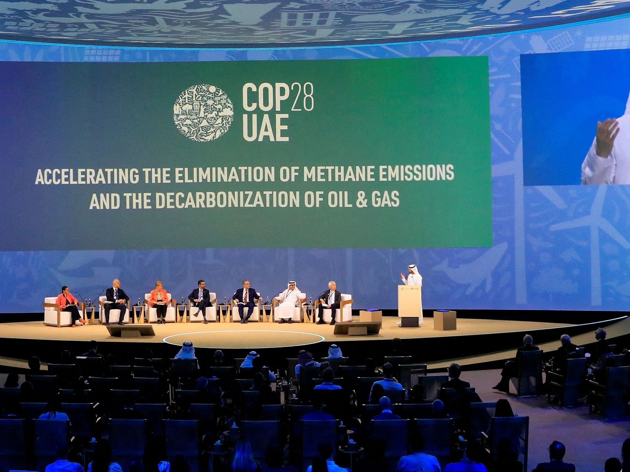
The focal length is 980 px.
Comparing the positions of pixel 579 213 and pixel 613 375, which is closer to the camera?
pixel 613 375

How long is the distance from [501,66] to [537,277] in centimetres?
413

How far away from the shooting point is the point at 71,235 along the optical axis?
18651mm

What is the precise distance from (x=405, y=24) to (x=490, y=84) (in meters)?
3.97

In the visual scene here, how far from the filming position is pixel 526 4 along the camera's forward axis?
1401cm

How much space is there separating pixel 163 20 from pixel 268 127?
484 centimetres

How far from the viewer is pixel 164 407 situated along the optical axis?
9486 millimetres

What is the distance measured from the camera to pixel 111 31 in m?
15.9

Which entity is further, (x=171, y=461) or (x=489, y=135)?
(x=489, y=135)

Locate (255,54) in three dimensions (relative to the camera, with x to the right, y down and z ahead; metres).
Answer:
(-1.17, -3.58, 19.16)

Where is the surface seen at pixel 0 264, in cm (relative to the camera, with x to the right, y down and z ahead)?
(-611, 55, 1868)

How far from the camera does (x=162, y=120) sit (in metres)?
18.8

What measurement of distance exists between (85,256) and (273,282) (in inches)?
147

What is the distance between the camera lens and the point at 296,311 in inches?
731

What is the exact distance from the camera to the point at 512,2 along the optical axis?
45.4ft

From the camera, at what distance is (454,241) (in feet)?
62.4

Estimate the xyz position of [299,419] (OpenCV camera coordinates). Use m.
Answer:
(-0.15, 1.67, 8.94)

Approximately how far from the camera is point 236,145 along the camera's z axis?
62.3ft

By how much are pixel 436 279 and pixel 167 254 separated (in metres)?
5.33

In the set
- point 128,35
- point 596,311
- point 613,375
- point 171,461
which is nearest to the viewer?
point 171,461

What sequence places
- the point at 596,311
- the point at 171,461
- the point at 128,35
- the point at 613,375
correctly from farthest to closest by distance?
the point at 596,311, the point at 128,35, the point at 613,375, the point at 171,461

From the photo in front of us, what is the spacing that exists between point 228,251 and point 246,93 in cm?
315

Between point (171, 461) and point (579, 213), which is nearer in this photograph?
point (171, 461)
